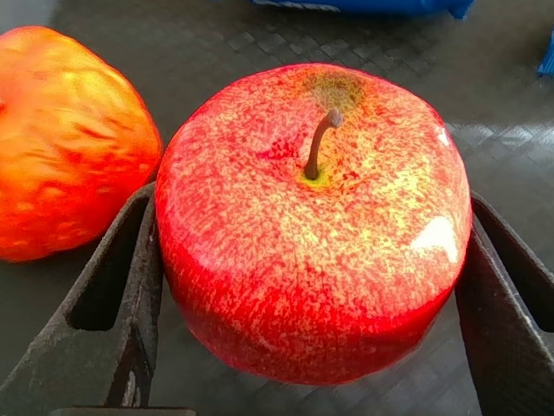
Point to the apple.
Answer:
(313, 221)

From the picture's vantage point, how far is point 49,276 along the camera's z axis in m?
0.175

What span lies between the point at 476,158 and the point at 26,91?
0.166 meters

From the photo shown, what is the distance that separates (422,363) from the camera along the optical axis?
148 mm

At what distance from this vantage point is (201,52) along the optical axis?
227mm

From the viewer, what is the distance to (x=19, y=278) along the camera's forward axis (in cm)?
17.6

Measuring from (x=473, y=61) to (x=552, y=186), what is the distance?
6.9 centimetres

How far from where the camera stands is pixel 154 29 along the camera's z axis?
238 millimetres

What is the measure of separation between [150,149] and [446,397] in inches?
5.08

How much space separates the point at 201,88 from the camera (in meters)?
0.215

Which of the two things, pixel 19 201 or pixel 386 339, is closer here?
pixel 386 339

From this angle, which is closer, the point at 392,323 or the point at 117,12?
the point at 392,323

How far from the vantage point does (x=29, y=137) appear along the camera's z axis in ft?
0.436

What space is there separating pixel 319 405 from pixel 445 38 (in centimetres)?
17.4

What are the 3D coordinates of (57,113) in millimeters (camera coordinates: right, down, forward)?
(-67, -29, 136)

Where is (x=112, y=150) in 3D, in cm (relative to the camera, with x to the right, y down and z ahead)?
(-5.3, -1.9, 14.5)

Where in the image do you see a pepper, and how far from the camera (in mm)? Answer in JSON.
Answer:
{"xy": [22, 142], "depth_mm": 132}

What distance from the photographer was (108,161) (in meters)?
0.145
